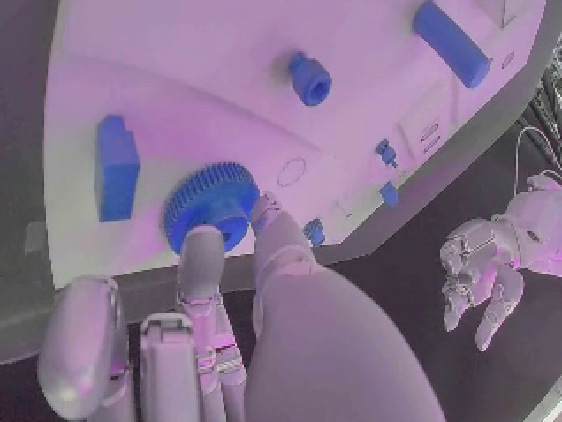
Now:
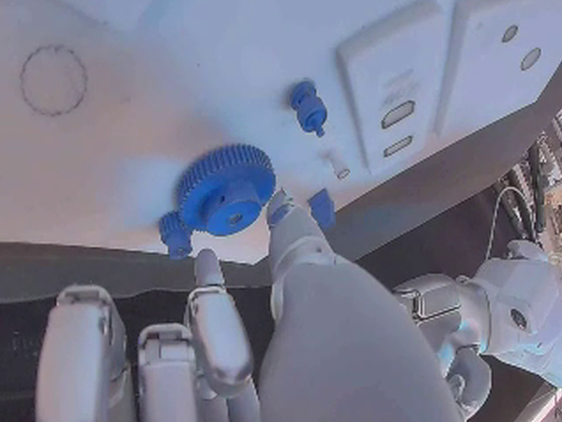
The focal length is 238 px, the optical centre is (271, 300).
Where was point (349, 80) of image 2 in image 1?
[404, 132]
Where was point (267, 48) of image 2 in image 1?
[370, 135]
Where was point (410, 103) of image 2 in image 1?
[436, 124]
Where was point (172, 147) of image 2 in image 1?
[323, 187]
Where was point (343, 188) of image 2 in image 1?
[400, 174]
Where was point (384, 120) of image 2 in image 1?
[421, 138]
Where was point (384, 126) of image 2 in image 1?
[422, 140]
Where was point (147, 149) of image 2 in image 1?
[313, 191]
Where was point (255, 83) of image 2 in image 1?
[363, 149]
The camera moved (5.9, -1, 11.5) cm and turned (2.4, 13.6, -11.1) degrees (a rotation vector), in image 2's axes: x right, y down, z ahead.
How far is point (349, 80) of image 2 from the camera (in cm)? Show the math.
Match in image 1: (404, 132)
Lens distortion: too large to triangulate
Depth by eye ≈ 9.1 cm
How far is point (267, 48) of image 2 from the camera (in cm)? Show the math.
Match in image 1: (370, 135)
Lens distortion: too large to triangulate
Depth by eye ≈ 7.2 cm
